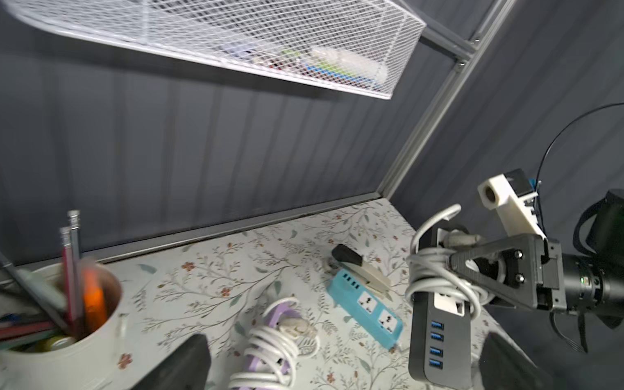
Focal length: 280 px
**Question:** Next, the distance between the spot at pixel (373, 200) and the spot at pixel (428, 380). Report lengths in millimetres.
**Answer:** Going straight from the spot at pixel (373, 200) to the spot at pixel (428, 380) covers 622 mm.

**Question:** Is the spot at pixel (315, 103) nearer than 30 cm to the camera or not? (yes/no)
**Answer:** no

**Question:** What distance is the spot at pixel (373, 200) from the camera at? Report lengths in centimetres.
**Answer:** The estimated depth of the spot at pixel (373, 200) from the camera is 83.5 cm.

